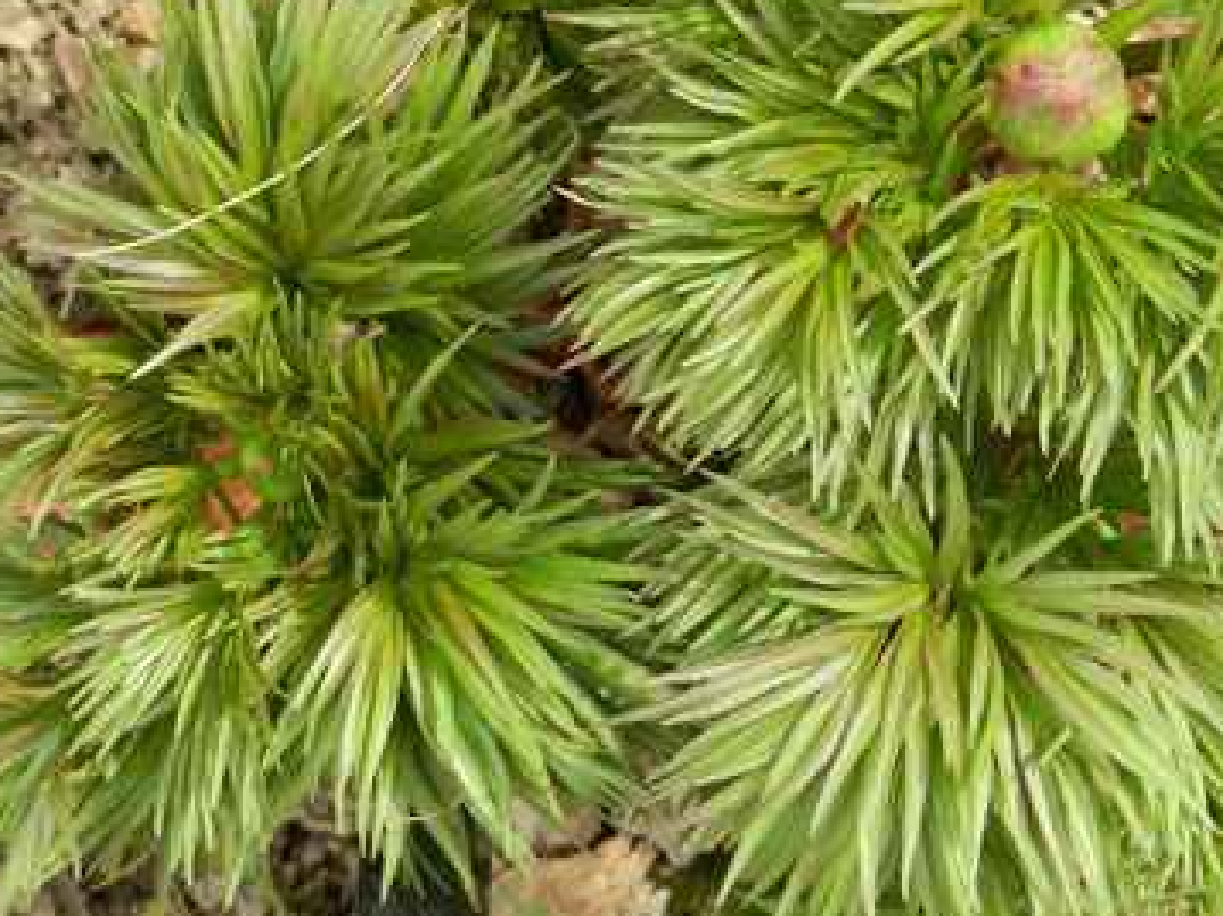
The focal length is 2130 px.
Would you say the green bud scale near (x=1057, y=93) is wider than 4 centimeters? No.
What depth would a depth sensor at the camera report for the green bud scale near (x=1057, y=93)? (Unit: cm) Number only. 39.6
